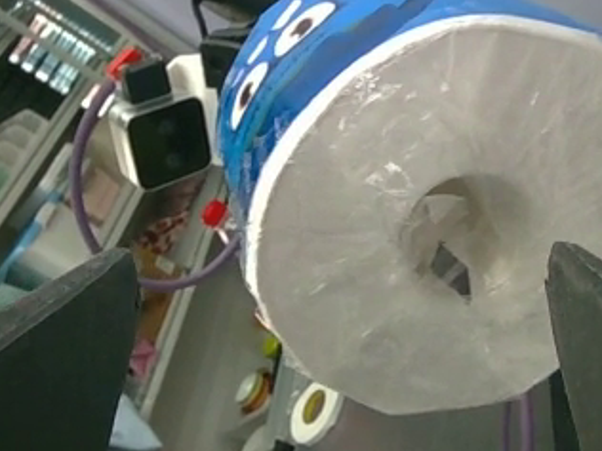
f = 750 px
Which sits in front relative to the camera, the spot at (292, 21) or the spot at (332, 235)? The spot at (332, 235).
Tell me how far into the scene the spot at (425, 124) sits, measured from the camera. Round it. Roughly 16 centimetres.
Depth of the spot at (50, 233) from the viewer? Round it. Roughly 236 centimetres.
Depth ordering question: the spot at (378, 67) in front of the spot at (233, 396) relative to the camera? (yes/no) Yes.
